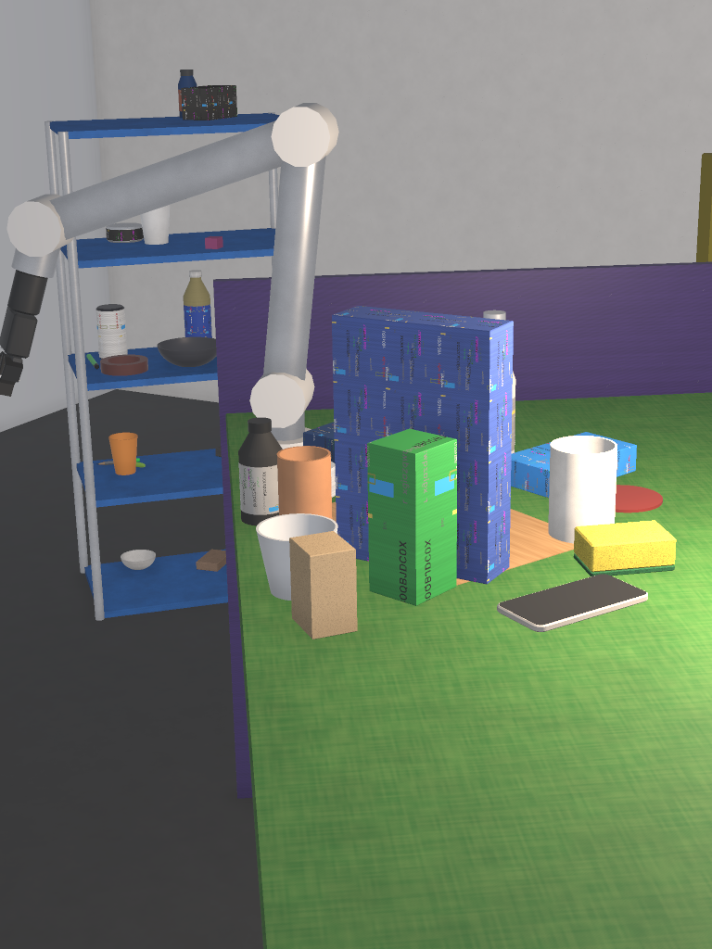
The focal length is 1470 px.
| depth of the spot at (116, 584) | 3.54 m |
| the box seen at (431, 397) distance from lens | 1.64 m |
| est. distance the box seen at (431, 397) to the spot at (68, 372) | 2.02 m |
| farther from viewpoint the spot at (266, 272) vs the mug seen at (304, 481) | the spot at (266, 272) |
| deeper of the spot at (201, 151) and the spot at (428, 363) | the spot at (201, 151) |
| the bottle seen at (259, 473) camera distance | 1.85 m |
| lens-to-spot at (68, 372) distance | 3.50 m |
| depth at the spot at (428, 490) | 1.59 m |
